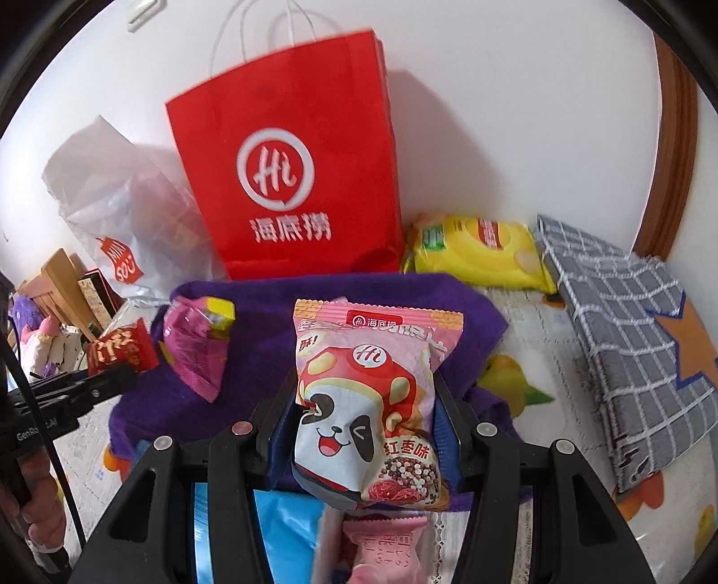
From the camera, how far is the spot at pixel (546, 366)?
21.1 cm
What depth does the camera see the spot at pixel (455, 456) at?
6.9 cm
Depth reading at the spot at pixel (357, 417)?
7.9 cm
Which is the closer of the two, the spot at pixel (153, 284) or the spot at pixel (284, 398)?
the spot at pixel (284, 398)
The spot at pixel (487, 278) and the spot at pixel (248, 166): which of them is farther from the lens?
the spot at pixel (487, 278)
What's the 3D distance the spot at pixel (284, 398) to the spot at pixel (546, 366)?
23.1 cm
